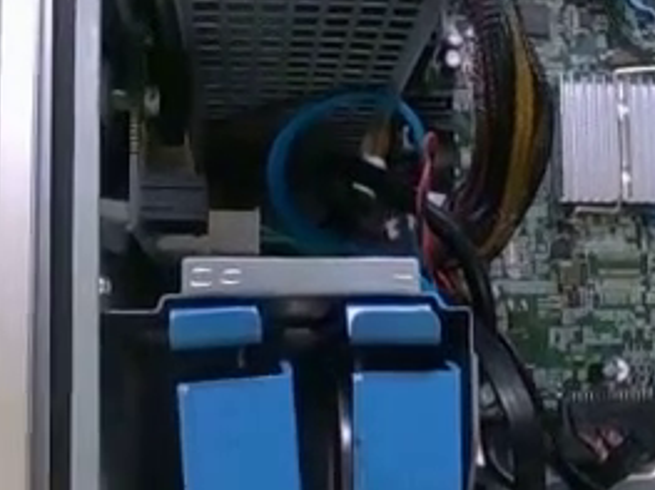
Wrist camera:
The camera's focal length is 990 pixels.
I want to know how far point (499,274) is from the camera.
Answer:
approx. 12.7 in
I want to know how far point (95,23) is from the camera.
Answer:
approx. 6.7 in
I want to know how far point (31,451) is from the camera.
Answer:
approx. 12.7 in
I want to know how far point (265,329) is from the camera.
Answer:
approx. 7.2 in
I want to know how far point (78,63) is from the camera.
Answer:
approx. 6.7 in
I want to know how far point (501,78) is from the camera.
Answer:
approx. 10.0 in
